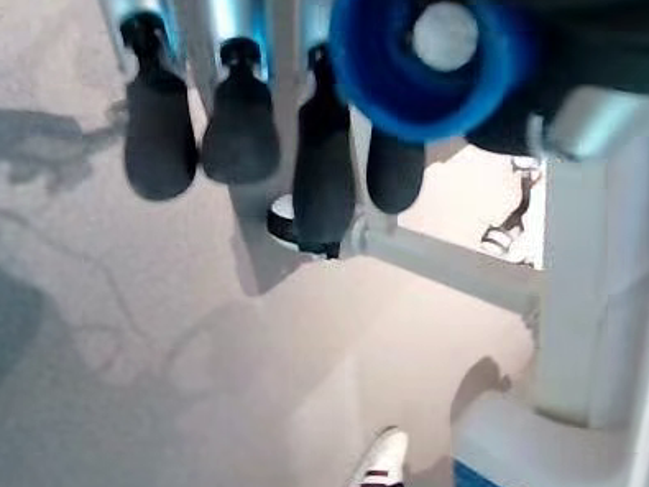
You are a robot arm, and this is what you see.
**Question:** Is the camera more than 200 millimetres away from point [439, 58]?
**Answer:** no

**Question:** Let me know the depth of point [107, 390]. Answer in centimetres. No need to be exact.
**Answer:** Its depth is about 62 centimetres.

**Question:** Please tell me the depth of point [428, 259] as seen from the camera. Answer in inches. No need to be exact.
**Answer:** Roughly 24 inches from the viewpoint.

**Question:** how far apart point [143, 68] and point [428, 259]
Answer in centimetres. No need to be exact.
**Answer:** roughly 53 centimetres

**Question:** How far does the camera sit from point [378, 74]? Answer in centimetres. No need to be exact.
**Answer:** It's about 8 centimetres away.

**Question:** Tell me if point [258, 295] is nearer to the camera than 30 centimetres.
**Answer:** no

